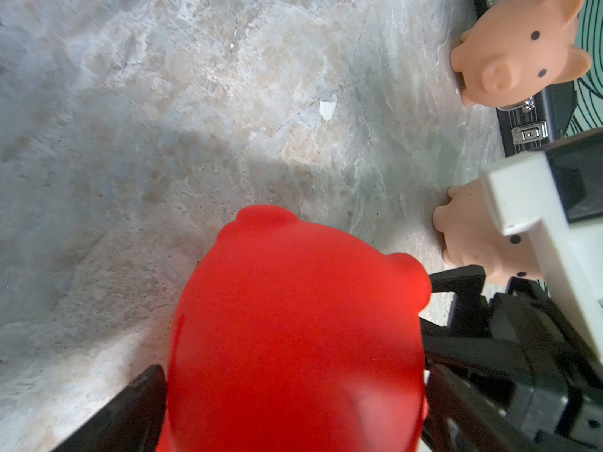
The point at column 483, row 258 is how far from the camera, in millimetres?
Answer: 256 millimetres
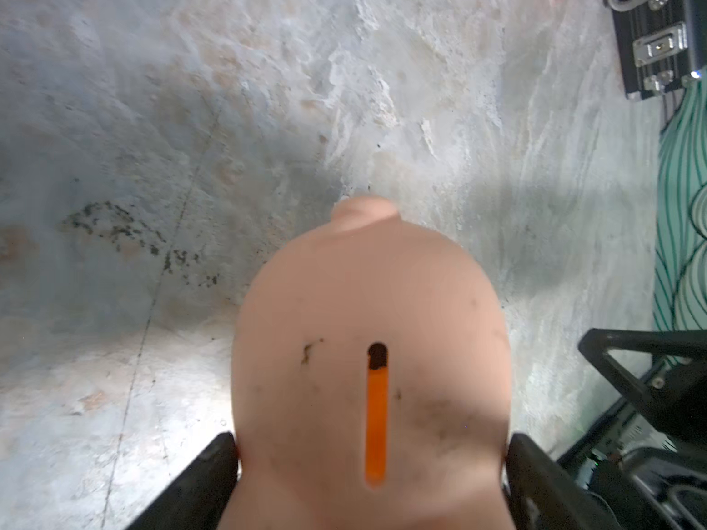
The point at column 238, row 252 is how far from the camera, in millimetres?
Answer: 154 millimetres
